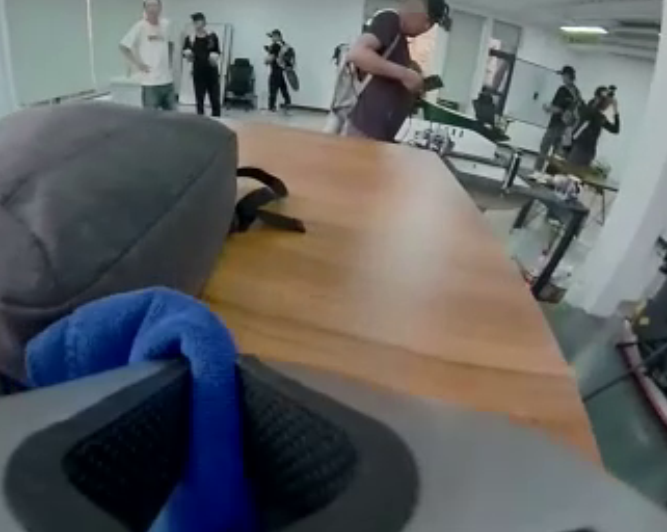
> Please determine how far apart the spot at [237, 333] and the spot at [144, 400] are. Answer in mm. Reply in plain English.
Best guess: 183 millimeters.
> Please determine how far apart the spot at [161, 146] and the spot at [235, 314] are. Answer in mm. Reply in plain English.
Best guess: 156 millimeters.
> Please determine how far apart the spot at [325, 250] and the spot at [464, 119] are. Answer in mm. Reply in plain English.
Best guess: 5114 millimeters.
